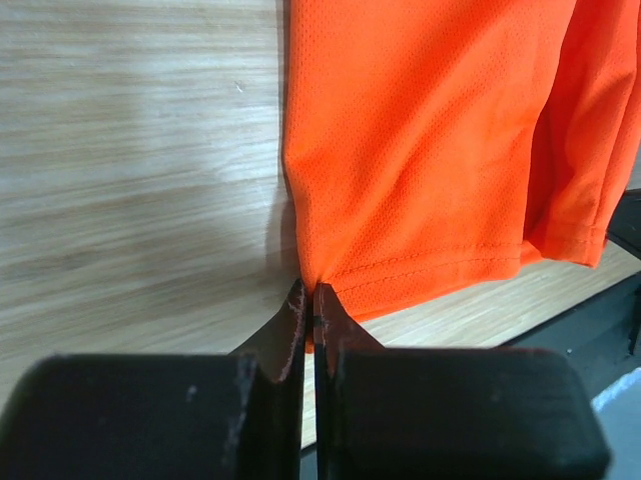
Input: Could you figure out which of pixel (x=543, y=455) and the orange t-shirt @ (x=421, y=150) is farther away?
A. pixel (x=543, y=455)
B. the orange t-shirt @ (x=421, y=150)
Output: B
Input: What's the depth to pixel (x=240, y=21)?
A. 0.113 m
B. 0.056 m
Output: A
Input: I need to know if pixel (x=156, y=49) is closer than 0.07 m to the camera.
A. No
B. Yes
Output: A
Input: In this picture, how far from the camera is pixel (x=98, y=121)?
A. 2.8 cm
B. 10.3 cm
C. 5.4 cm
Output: B
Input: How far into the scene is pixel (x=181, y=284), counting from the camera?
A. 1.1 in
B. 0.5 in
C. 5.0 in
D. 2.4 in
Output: C
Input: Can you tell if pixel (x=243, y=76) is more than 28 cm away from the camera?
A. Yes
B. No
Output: B
